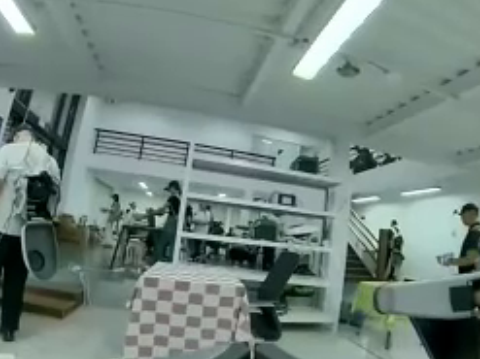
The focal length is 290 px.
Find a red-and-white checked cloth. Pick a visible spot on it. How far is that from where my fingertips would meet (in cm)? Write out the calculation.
Where the fingertips would meet: pixel (270, 339), depth ~ 11.0 cm
Red-and-white checked cloth: pixel (185, 307), depth ~ 165.8 cm
Ahead = object depth - fingertip depth = 165.8 - 11.0 = 154.8 cm
Right of the fingertips ~ -39.1 cm
Down from the fingertips ~ 55.3 cm
Distance = sqrt(ahead**2 + right**2 + down**2) = sqrt(154.8**2 + (-39.1)**2 + 55.3**2) = 169.0 cm
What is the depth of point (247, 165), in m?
3.336
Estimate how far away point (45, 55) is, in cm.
308.7
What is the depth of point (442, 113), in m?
3.546
